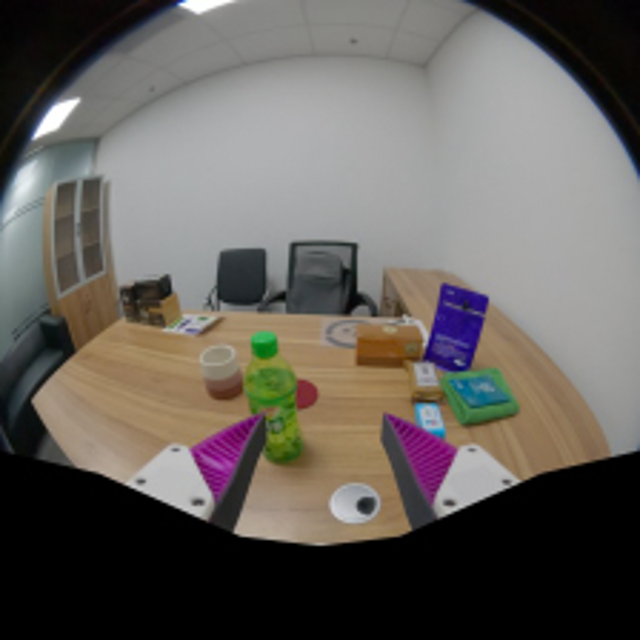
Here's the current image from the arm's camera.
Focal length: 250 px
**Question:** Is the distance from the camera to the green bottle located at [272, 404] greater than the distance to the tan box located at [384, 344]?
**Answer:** nope

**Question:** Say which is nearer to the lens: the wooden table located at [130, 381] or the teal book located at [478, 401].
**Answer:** the teal book

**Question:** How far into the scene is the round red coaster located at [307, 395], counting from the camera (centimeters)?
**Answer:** ~46.5 centimeters

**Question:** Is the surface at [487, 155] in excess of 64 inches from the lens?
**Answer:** nope

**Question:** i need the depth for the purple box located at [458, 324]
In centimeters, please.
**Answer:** ~49.4 centimeters

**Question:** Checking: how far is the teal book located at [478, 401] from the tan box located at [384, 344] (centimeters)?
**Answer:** ~23.9 centimeters

